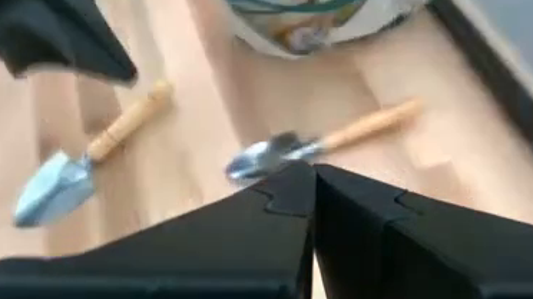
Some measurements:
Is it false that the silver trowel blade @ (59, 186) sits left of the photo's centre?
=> no
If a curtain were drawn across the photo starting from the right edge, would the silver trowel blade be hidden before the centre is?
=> no
